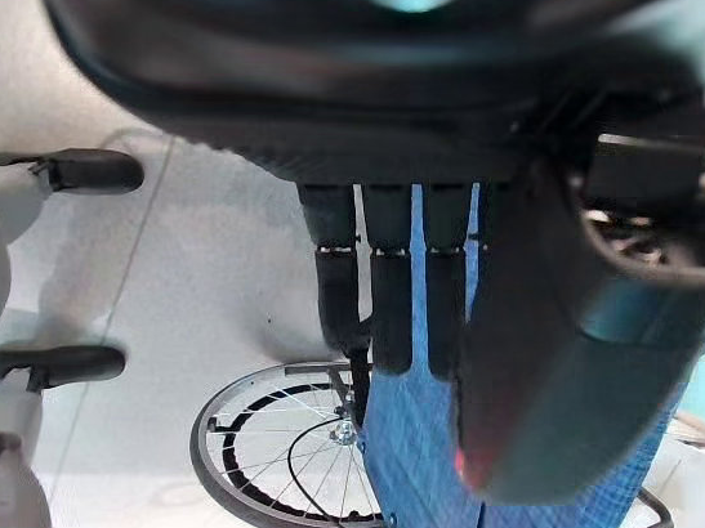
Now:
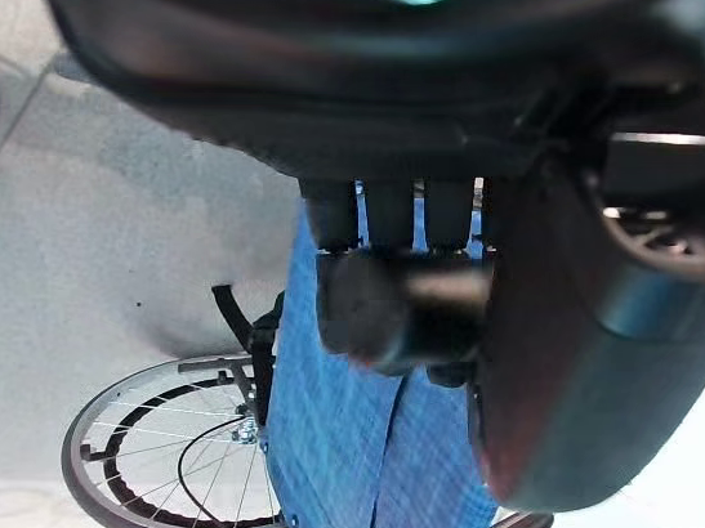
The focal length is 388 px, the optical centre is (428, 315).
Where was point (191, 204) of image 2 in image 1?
[298, 232]
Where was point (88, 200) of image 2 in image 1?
[221, 237]
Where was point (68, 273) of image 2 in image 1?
[213, 300]
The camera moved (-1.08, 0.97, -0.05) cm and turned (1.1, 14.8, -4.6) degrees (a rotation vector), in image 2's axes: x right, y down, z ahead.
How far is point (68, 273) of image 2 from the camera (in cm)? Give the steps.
In image 1: (213, 300)
Lens distortion: small
Corrected for the turn = (213, 300) rotated by (-1.1, -14.8, 4.6) degrees = (59, 280)
Parallax in x = 59 - 68 = -9 px, too small to triangulate
Estimated depth ~ 58.8 cm
